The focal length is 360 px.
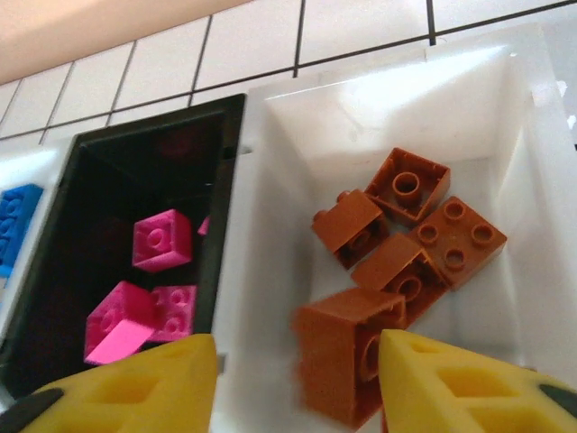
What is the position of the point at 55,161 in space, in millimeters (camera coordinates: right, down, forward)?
(-142, -36, 216)

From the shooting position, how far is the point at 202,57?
33.2 centimetres

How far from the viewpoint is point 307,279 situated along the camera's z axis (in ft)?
0.636

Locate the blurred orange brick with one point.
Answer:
(348,361)

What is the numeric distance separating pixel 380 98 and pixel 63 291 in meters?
0.191

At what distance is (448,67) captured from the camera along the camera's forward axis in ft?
0.457

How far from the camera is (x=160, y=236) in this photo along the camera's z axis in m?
0.234

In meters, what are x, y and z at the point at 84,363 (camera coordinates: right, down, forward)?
(-0.115, 0.081, 0.199)

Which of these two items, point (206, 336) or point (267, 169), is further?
point (267, 169)

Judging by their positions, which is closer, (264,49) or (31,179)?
(31,179)

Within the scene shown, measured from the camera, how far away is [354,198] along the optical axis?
179 mm

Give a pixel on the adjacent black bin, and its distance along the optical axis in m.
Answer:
(230, 179), 0.155 m

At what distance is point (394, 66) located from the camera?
145 mm

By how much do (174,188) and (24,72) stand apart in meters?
0.385

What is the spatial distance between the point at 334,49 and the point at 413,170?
138mm

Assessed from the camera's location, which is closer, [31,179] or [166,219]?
[166,219]

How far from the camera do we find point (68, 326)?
0.193 meters

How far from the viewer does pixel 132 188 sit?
0.243m

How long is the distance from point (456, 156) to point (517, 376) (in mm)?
149
